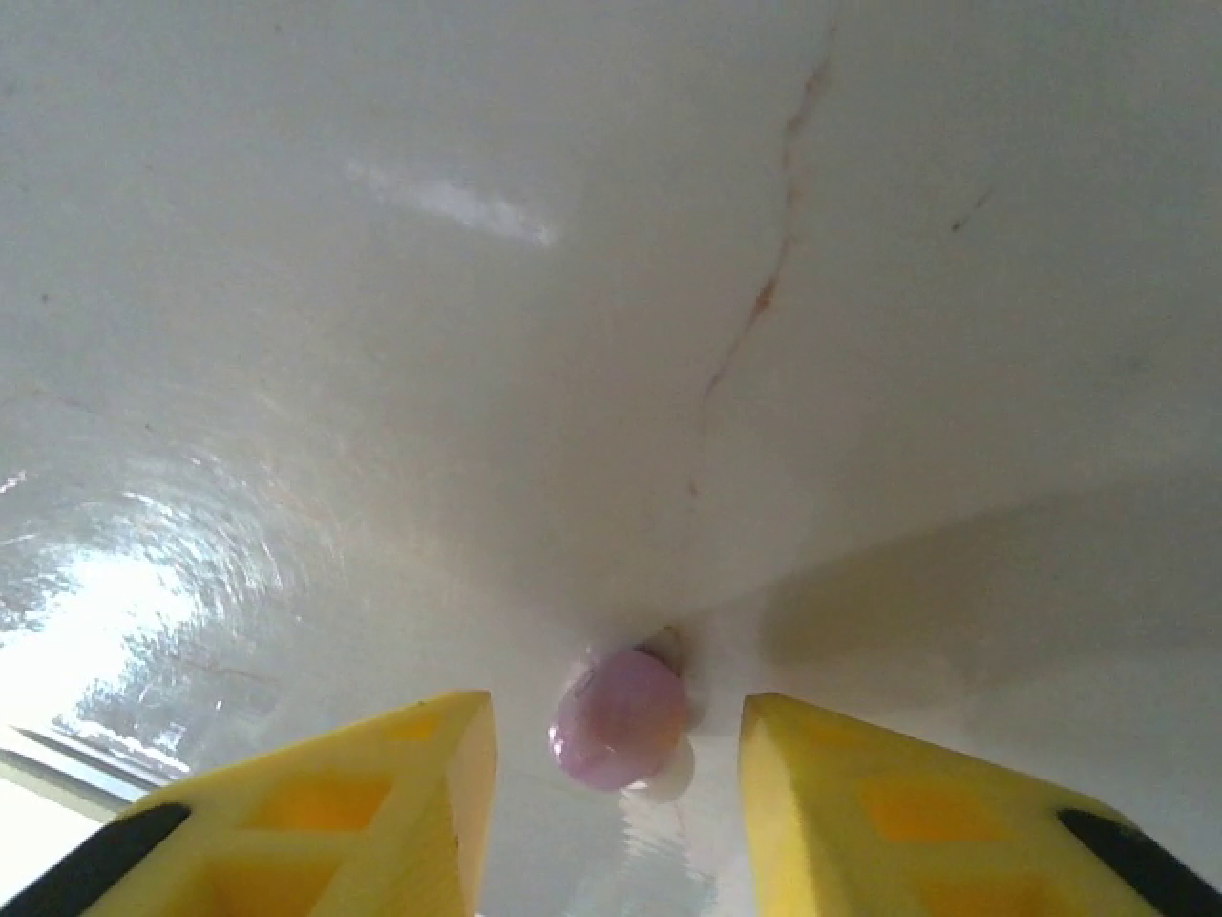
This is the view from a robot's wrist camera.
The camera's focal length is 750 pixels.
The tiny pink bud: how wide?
0.6 inches.
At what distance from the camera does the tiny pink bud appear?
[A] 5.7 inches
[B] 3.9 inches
B
